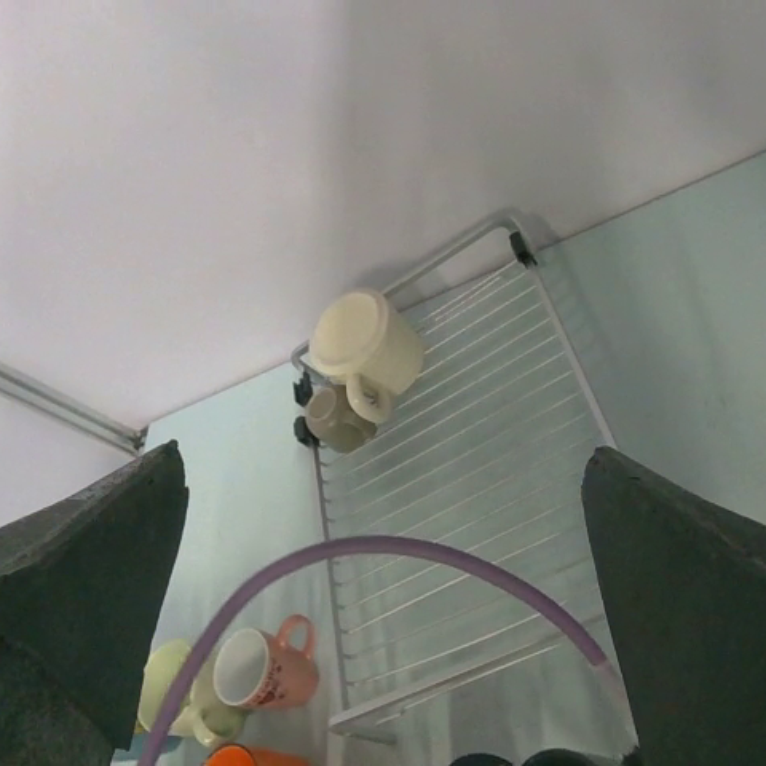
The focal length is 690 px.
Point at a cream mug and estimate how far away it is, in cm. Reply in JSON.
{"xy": [367, 350], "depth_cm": 68.6}
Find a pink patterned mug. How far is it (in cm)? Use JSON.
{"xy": [264, 669], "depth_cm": 64.3}
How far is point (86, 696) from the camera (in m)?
0.10
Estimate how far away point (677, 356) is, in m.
0.63
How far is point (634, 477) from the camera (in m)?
0.12
